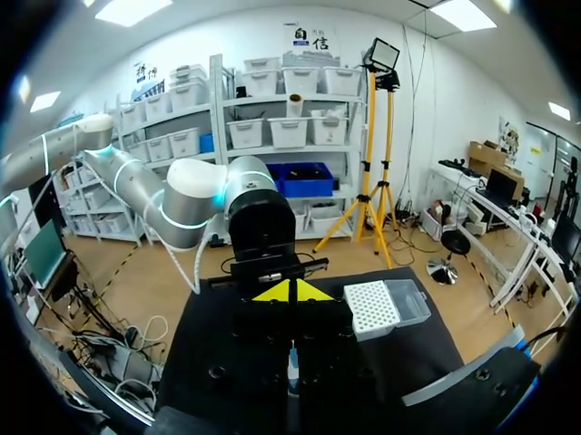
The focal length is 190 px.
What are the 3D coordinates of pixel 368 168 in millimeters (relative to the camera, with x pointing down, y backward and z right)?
(-347, -1402, 578)

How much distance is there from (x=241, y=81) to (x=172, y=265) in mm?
1999

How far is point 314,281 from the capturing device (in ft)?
1.700

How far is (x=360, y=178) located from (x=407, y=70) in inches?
61.55

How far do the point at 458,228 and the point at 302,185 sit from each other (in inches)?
72.90

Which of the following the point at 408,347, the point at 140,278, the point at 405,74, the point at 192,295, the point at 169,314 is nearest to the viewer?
the point at 408,347

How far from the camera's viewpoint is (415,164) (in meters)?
2.043

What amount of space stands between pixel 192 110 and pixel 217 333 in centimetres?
156.1

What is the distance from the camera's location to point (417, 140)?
189.7cm

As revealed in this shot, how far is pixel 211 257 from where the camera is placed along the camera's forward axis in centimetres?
171.3

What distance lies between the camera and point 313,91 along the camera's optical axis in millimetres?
1267

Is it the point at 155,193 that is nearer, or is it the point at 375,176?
the point at 155,193

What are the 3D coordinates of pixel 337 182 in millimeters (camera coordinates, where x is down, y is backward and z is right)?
(-268, -1687, 385)

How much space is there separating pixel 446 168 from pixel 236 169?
2152mm

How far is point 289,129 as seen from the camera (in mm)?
1292

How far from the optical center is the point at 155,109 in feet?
3.992

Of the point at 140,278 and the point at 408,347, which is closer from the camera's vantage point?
the point at 408,347

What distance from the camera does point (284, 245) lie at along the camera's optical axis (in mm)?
217

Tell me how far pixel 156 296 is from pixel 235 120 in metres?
1.800

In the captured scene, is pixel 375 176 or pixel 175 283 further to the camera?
pixel 375 176

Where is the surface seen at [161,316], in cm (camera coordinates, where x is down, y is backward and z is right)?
(81.5, -105.7, -103.8)

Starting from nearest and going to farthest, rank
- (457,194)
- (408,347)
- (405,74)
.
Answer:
(408,347)
(405,74)
(457,194)

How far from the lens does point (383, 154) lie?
1954mm
